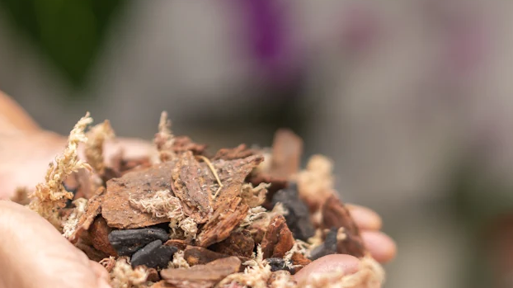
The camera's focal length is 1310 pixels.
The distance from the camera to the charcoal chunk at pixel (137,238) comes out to four hundred forty-six millimetres.
